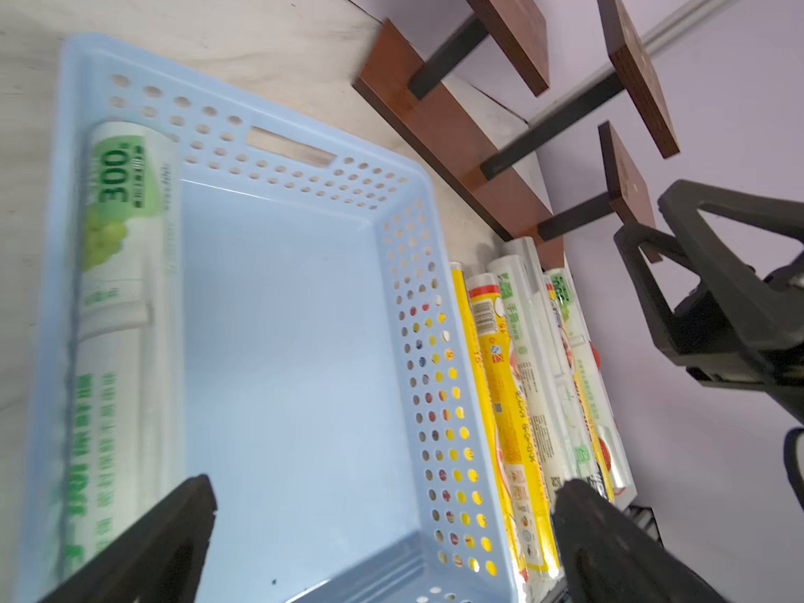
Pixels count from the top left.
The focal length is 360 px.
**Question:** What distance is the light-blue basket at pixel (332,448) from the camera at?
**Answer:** 28.2 centimetres.

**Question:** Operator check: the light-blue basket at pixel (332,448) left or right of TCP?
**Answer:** Left.

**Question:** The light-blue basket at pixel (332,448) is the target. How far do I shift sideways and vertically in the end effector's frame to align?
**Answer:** Left: 4.6 centimetres / down: 13.9 centimetres.

